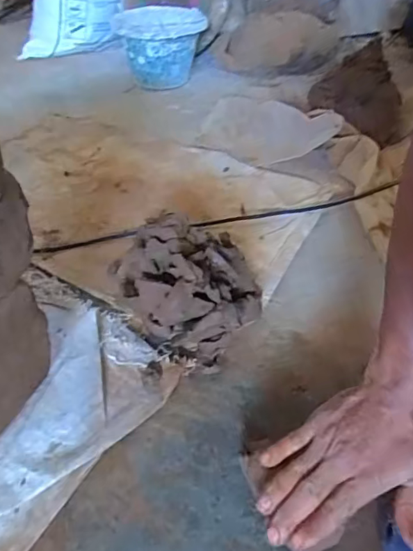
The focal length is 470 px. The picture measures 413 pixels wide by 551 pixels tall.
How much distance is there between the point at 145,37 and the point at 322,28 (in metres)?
0.57

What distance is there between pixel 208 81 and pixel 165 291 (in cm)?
85.0

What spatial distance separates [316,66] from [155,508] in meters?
1.25

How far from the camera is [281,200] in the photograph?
2.814ft

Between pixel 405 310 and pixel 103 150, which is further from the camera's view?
pixel 103 150

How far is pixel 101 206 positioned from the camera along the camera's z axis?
0.86 meters

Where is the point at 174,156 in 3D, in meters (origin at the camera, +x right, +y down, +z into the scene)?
(-0.068, -0.249, 0.967)

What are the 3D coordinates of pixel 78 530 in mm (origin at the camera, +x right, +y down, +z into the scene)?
(-128, 252, 471)

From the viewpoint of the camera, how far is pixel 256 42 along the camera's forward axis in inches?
51.05

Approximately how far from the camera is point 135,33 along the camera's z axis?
112.2cm

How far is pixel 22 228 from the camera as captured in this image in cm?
41.5

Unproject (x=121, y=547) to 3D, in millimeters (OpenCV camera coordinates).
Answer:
(-83, 262, 464)

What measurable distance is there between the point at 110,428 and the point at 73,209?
0.45 metres

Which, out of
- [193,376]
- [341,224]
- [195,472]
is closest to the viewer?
[195,472]

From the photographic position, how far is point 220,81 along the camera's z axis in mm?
1240

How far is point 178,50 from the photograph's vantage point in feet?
3.70

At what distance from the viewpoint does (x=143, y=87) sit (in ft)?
4.01

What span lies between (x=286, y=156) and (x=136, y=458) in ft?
2.14

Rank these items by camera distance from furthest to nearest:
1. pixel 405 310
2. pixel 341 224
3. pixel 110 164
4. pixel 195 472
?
pixel 110 164 > pixel 341 224 > pixel 195 472 > pixel 405 310

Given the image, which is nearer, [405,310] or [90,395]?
[405,310]

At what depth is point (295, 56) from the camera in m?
1.32

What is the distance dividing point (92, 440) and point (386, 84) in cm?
87.5

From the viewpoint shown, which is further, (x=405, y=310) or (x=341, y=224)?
(x=341, y=224)
